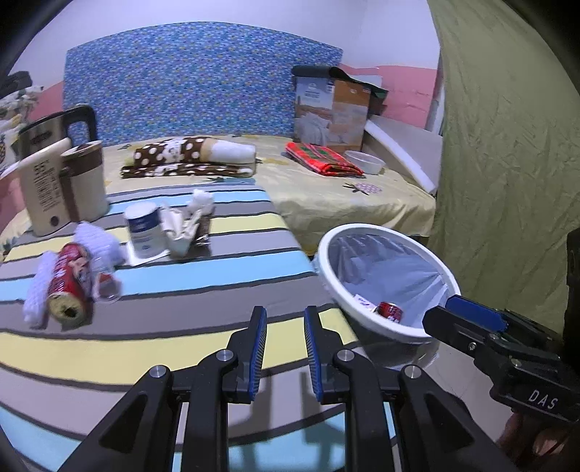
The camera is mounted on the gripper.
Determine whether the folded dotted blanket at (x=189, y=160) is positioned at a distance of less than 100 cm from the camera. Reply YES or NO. YES
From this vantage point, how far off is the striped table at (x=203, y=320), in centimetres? 19.4 cm
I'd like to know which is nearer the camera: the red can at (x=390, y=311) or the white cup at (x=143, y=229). The white cup
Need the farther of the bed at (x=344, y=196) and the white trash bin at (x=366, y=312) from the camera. The bed
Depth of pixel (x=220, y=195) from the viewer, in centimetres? 40.8 cm
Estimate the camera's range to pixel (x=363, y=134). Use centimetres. 122.5 cm
